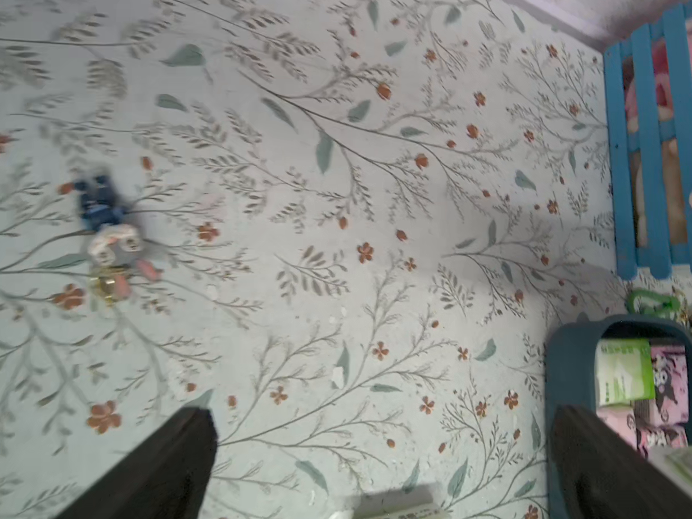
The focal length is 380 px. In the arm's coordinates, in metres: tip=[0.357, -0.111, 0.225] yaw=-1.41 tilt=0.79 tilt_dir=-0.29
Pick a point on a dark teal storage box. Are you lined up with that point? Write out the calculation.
Dark teal storage box: at (571, 347)
Spot straight below the gripper: (277, 344)
Gap right in the image ≈ 0.270 m
Gap up in the image ≈ -0.010 m
Image right, in the arm's axes = (cos(yaw), sin(yaw)) = (cos(-1.41), sin(-1.41)) = (0.160, -0.987)
Image up, in the arm's axes = (-sin(yaw), cos(yaw)) = (0.987, 0.160)
Move = gap right × image right + gap up × image up = 0.270 × (0.160, -0.987) + (-0.010) × (0.987, 0.160) = (0.033, -0.268) m
New position = tip + move = (0.357, -0.111) + (0.033, -0.268) = (0.390, -0.379) m
Distance to move = √(0.033² + (-0.268)²) = 0.270 m
Lined up (within 0.02 m)? 0.270 ≥ 0.02, so no
